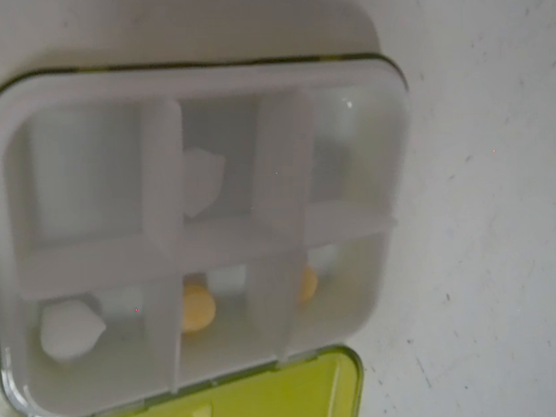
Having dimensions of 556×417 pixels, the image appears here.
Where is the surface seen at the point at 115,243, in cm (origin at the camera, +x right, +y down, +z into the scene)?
(-3.7, 0.7, 9.6)

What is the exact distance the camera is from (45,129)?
0.263 ft

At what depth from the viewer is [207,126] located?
10.1 cm

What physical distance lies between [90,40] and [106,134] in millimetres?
18

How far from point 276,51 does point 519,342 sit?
0.161 m

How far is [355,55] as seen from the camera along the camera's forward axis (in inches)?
4.71

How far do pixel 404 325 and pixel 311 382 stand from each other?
39mm

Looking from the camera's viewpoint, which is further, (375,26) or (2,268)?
(375,26)

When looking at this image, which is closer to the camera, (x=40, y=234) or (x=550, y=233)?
(x=40, y=234)

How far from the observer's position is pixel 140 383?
0.094 m

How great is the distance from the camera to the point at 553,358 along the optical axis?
0.232 meters

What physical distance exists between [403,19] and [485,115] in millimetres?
44

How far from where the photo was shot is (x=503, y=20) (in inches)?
5.73

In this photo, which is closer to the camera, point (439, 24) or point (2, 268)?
point (2, 268)

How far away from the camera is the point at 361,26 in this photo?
11.8cm

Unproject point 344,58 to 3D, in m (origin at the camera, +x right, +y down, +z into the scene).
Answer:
(0.014, -0.034, 0.118)

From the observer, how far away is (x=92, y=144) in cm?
8.7

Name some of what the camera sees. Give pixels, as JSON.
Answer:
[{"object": "open lime-lidded pillbox", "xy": [190, 236]}]
